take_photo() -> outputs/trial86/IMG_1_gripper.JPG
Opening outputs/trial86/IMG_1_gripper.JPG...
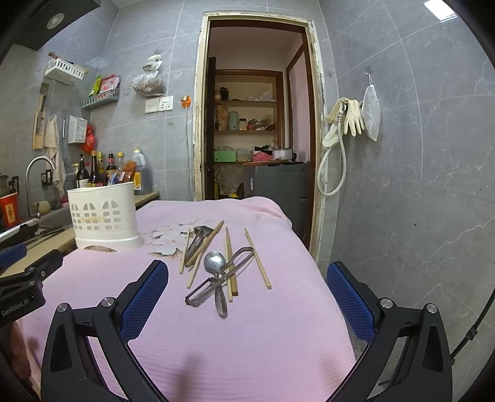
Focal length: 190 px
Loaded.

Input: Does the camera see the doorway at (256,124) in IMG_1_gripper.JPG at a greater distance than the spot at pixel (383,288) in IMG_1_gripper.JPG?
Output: Yep
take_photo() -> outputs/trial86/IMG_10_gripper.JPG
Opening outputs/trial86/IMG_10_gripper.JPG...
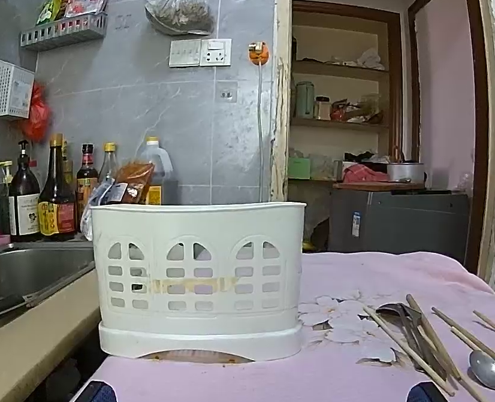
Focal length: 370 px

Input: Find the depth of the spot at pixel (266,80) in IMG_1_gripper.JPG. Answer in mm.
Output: About 2070 mm
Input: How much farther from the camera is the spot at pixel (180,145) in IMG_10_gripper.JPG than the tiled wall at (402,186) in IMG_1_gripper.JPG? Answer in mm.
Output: 461 mm
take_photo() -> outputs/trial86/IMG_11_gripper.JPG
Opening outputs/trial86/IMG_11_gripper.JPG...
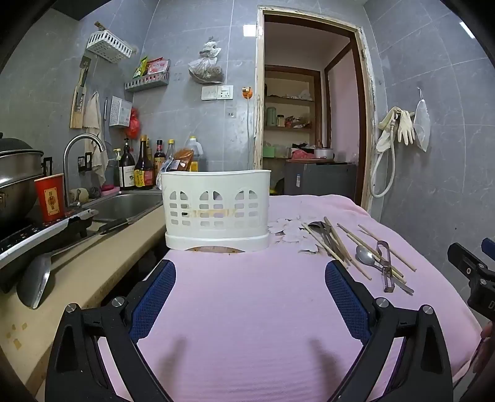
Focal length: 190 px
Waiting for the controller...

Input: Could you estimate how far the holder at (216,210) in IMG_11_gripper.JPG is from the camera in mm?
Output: About 288 mm
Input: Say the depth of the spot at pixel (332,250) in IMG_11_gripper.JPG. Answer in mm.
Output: About 303 mm
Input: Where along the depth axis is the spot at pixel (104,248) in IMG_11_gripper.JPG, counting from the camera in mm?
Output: About 264 mm
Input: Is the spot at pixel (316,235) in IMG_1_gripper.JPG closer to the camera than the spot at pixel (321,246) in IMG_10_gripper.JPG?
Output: Yep
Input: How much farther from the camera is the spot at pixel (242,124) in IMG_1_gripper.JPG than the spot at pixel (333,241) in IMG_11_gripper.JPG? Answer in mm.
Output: 1844 mm
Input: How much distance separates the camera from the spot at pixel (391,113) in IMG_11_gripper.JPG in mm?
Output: About 739 mm
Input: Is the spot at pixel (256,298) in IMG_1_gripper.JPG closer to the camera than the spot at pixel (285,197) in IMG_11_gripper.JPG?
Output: Yep
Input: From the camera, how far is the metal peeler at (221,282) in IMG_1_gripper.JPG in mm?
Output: About 234 mm
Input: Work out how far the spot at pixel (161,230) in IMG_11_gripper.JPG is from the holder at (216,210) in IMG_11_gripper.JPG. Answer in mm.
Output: About 166 mm
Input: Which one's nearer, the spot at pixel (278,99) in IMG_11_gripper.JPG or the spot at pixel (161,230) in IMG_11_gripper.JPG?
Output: The spot at pixel (161,230) in IMG_11_gripper.JPG
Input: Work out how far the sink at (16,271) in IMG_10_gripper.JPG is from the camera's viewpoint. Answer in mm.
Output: About 731 mm
